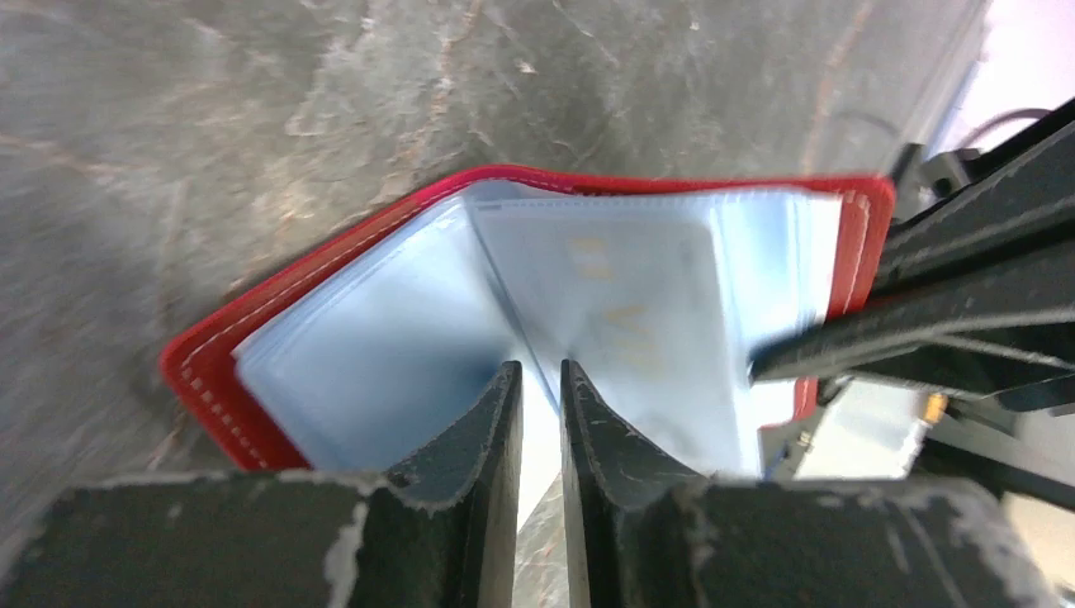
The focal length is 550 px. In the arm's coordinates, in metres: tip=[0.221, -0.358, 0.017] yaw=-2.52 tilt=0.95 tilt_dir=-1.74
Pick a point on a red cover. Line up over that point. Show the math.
Red cover: at (195, 357)
Going straight down, the gripper lands at: (538, 373)
Gap right in the image ≈ -0.077 m
Gap up in the image ≈ 0.023 m
Image right, in the arm's axes = (cos(yaw), sin(yaw)) = (cos(-2.52), sin(-2.52)) = (-0.813, -0.582)
Image up, in the arm's axes = (-sin(yaw), cos(yaw)) = (0.582, -0.813)
Move = gap right × image right + gap up × image up = -0.077 × (-0.813, -0.582) + 0.023 × (0.582, -0.813) = (0.076, 0.026) m
New position = tip + move = (0.221, -0.358) + (0.076, 0.026) = (0.297, -0.332) m
Length of the move = √(0.076² + 0.026²) = 0.080 m
Lined up to begin with (within 0.02 m)? 0.080 ≥ 0.02, so no
